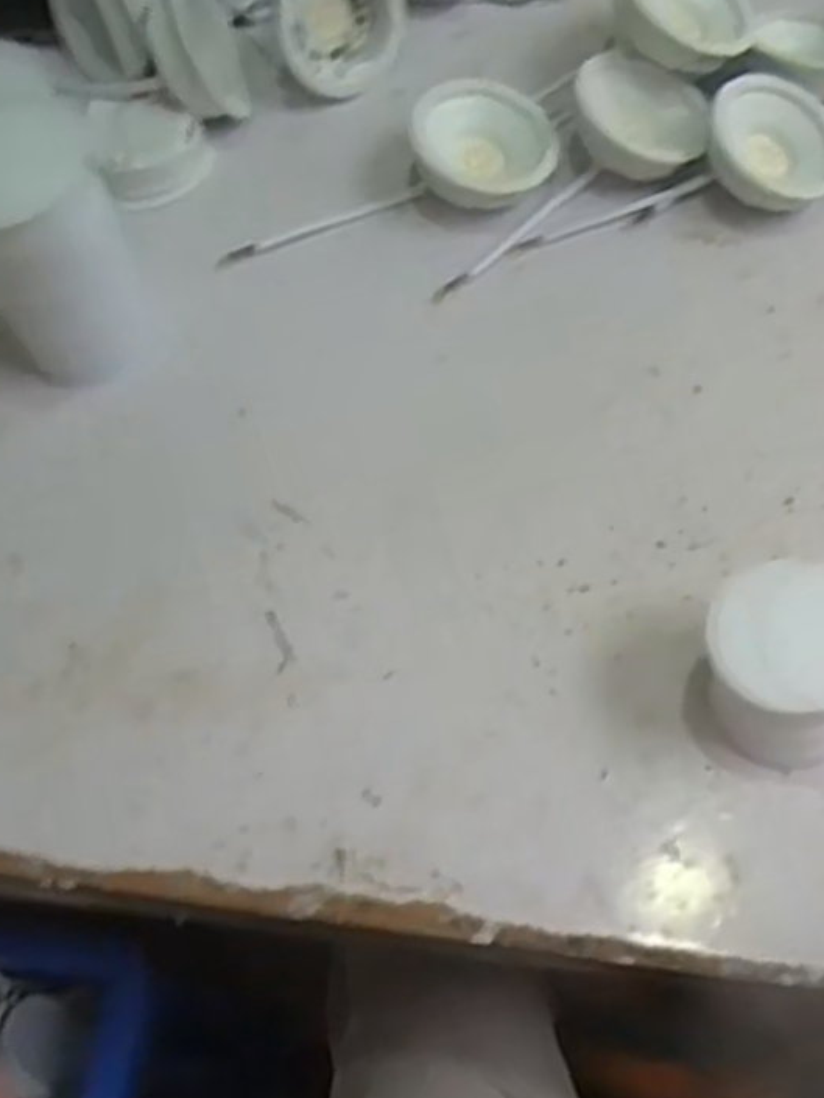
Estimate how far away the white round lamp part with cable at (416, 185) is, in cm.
57.3
